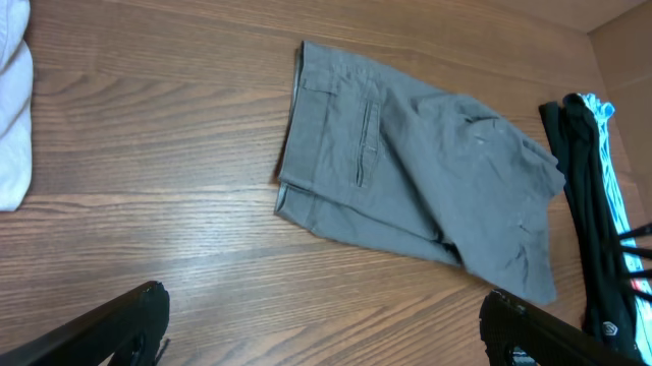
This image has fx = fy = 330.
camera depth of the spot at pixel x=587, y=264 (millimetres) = 631
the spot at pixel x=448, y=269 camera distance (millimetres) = 480
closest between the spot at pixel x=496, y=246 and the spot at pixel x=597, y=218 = spot at pixel x=496, y=246
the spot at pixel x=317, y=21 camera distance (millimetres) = 475
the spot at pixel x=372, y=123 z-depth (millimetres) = 472
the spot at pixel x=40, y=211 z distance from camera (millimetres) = 287
